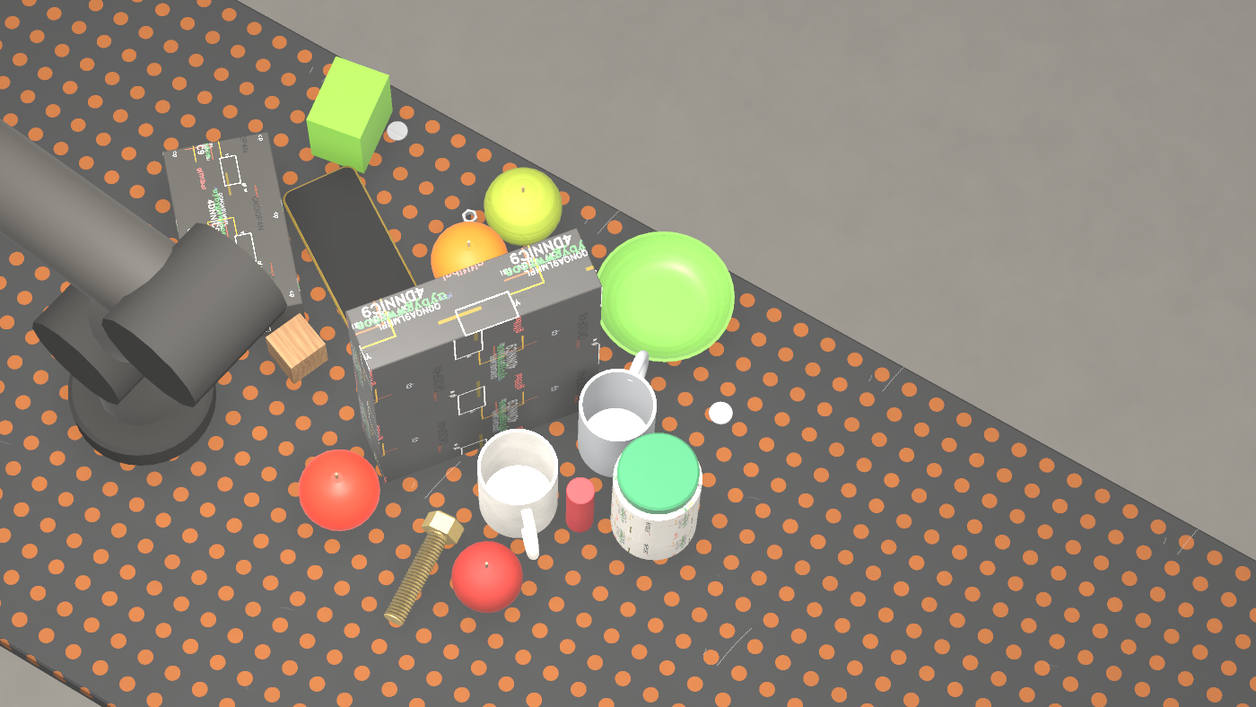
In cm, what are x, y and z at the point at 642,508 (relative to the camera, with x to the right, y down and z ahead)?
(1.3, 13.5, 280.1)

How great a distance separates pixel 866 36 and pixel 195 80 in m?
1.136

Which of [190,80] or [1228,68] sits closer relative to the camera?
[190,80]

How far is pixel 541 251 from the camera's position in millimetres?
2725

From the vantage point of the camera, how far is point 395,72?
12.907ft

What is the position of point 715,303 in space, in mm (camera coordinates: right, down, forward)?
(82, -46, 3007)

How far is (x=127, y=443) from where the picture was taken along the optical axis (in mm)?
2915

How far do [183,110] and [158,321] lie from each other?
0.589 m

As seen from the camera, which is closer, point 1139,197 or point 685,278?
point 685,278

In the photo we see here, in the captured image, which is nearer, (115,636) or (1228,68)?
(115,636)

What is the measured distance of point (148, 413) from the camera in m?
2.899

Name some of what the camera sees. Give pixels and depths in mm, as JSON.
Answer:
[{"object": "bolt", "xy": [423, 562], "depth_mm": 2892}, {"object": "box", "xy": [476, 353], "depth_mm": 2742}]

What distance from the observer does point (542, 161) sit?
3895mm

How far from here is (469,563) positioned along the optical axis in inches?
112.56

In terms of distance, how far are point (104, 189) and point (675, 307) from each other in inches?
21.71

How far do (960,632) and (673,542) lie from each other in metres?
0.273

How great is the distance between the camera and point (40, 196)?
2.593 m

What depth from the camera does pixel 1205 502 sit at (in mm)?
3754
